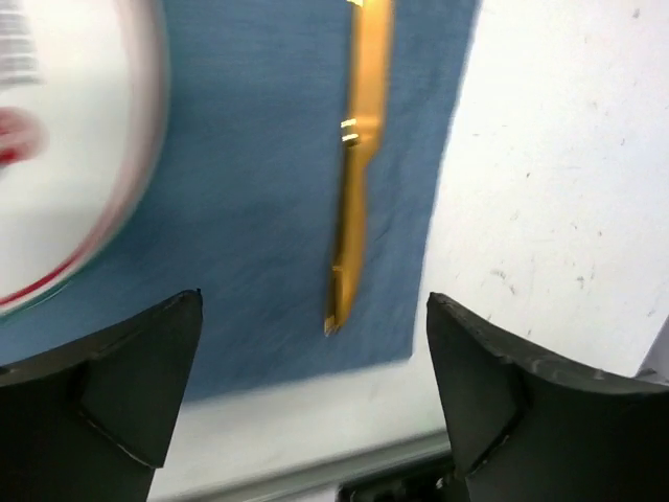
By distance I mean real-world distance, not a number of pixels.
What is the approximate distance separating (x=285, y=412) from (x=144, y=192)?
165 mm

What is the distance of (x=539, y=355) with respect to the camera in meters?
0.088

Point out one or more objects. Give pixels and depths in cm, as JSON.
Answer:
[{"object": "knife", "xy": [355, 188], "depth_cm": 20.5}]

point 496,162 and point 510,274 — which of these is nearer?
point 496,162

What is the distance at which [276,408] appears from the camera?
25.9cm

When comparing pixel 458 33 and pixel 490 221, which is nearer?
pixel 458 33

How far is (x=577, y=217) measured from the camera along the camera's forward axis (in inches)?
10.99

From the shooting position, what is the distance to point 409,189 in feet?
0.714

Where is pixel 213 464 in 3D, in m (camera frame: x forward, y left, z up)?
(0.262, 0.073, -0.135)

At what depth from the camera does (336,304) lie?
0.771 ft

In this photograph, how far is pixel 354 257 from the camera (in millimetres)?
224

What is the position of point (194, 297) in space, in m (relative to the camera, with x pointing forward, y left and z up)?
(0.145, 0.047, -0.015)

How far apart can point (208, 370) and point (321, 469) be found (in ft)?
0.448

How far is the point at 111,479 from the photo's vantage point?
90 millimetres

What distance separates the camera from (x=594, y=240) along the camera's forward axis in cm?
29.7

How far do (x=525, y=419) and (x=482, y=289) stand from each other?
21.4 centimetres

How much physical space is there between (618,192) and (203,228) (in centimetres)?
27.9
